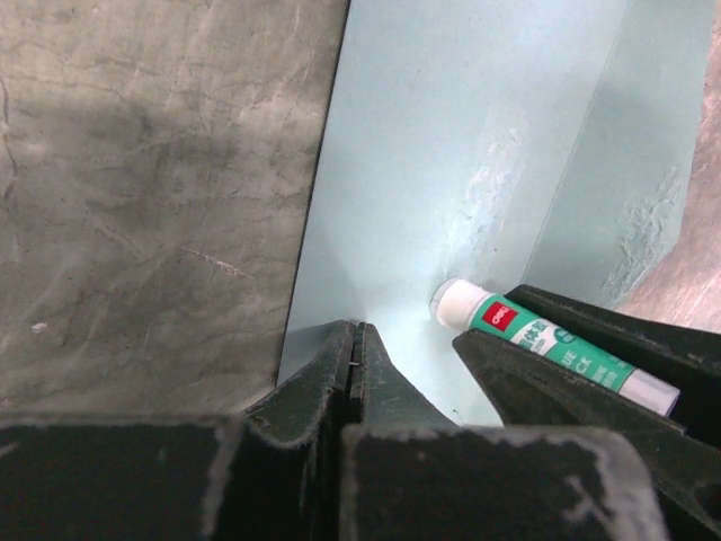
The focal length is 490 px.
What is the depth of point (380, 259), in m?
0.147
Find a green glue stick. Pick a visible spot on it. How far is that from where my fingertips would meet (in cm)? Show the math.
Where the fingertips would meet: pixel (357, 330), depth ≈ 14.9 cm
Green glue stick: pixel (469, 307), depth ≈ 16.1 cm
Forward = object depth - fingertip depth = 16.1 - 14.9 = 1.2 cm
Right of the fingertips ≈ 3.6 cm
Down from the fingertips ≈ -0.6 cm
Total distance = √(forward² + right² + down²) = √(1.2² + 3.6² + (-0.6)²) = 3.8 cm
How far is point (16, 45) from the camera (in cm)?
7.5
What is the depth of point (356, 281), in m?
0.145
